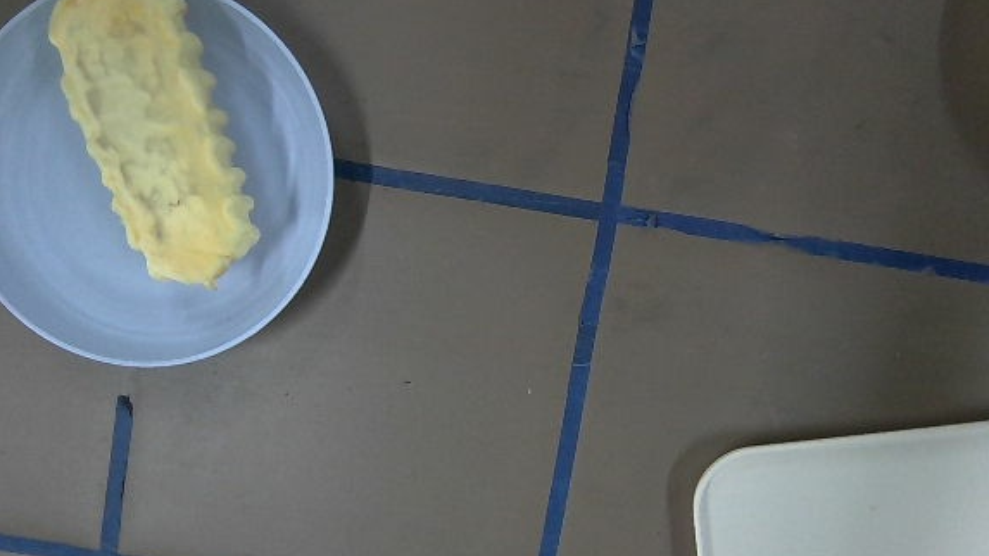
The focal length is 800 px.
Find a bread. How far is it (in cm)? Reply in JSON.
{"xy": [151, 125], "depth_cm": 38.6}
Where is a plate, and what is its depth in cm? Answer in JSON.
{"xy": [45, 256], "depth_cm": 43.4}
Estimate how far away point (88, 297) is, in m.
0.436
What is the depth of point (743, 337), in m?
0.438
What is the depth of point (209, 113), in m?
0.392
